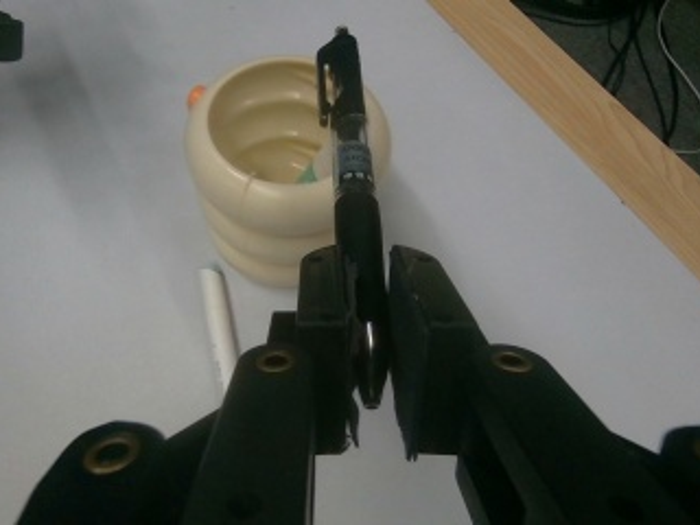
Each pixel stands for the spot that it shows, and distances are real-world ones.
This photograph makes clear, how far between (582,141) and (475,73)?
0.104m

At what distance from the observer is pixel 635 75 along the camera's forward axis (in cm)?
135.9

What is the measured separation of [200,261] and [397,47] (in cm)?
24.5

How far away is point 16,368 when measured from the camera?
0.832 ft

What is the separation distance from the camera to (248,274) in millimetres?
278

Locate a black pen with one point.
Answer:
(353, 165)

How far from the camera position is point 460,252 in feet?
1.047

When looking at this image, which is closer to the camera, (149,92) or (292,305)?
(292,305)

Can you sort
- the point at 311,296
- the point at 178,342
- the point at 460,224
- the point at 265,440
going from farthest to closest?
1. the point at 460,224
2. the point at 178,342
3. the point at 311,296
4. the point at 265,440

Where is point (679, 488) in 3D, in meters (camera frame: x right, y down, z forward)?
(0.038, 0.026, 0.058)

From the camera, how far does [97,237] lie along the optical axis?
293 mm

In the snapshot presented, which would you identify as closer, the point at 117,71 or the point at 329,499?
the point at 329,499

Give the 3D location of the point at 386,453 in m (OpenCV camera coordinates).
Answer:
(0.019, 0.104, 0.260)

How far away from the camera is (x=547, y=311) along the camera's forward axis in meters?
0.308

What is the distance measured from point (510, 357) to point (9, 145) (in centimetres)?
36.9

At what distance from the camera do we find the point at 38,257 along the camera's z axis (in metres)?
0.283

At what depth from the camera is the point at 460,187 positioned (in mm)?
342

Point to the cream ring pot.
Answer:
(287, 165)

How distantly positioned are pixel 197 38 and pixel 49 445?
31.4 cm
